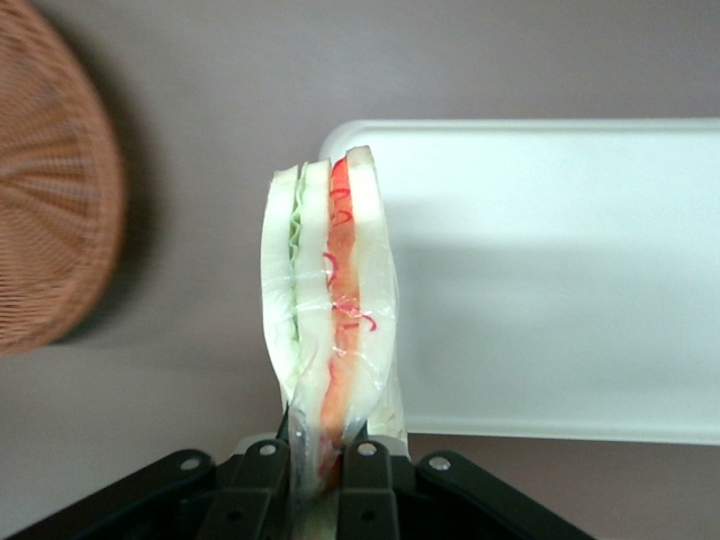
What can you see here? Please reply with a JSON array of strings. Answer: ["wrapped sandwich", "white tray", "woven wicker basket", "black gripper", "grey surface"]
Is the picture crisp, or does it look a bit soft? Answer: It looks a bit soft, with slightly muted lighting.
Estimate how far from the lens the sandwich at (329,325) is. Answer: roughly 139 mm
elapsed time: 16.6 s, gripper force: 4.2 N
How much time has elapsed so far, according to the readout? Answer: The elapsed time is 16.6 s.
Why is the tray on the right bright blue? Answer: It isn't blue; it's white.
